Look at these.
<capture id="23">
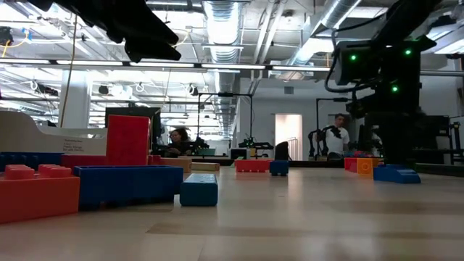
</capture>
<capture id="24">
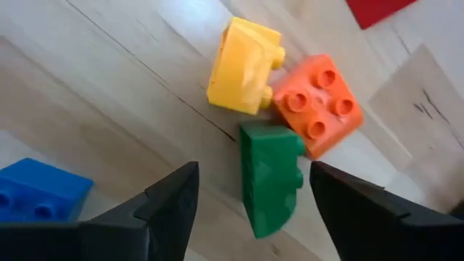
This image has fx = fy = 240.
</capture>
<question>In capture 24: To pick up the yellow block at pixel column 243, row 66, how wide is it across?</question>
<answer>2.1 cm</answer>
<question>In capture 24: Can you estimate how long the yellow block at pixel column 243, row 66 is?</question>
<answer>3.2 cm</answer>
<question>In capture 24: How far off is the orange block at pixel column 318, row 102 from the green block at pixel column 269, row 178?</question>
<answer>4.0 cm</answer>
